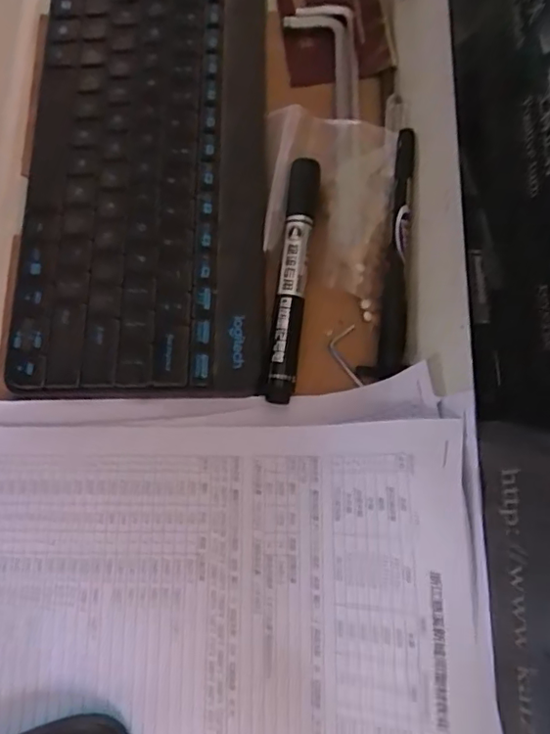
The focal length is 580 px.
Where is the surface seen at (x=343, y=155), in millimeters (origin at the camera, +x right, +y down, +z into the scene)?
(41, -128, 350)

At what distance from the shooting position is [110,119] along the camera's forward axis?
0.350 metres

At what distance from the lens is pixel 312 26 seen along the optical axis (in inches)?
14.95

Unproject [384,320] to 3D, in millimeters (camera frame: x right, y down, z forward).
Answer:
(60, -26, 323)

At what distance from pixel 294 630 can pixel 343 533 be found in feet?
0.172

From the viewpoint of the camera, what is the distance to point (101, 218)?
33.0 centimetres

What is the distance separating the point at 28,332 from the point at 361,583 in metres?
0.215

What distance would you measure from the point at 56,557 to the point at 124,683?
69mm

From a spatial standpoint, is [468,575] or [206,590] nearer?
[468,575]

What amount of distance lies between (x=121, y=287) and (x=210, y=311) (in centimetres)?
5.2

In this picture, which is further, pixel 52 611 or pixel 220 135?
pixel 220 135

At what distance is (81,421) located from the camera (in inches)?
12.26

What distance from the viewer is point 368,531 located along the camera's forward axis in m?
0.275

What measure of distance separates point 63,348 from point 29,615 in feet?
0.442

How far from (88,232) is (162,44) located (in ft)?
0.435

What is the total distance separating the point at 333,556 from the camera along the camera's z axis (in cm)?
28.3

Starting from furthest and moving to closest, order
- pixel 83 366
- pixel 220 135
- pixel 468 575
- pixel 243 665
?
1. pixel 220 135
2. pixel 83 366
3. pixel 243 665
4. pixel 468 575

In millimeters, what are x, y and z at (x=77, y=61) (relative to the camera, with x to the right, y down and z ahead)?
(-122, -190, 361)

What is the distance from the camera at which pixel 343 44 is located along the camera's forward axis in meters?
0.377

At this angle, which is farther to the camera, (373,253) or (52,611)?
(373,253)

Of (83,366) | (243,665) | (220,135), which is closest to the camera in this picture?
(243,665)

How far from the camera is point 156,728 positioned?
27.6 centimetres

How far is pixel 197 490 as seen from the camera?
0.983 ft
